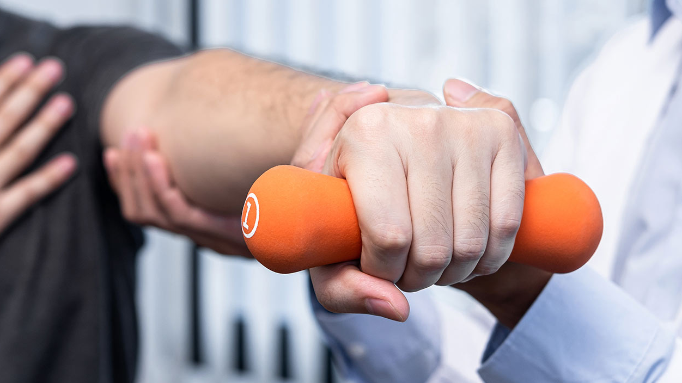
The vector from the foam dumbbell grip at (332, 225) to the shirt cuff at (582, 361) has a length of 24.1 centimetres.
The estimate for the length of the foam dumbbell grip at (332, 225) is 17.6 centimetres.
From where the picture was taken, the foam dumbbell grip at (332, 225) is about 42.4 centimetres away.
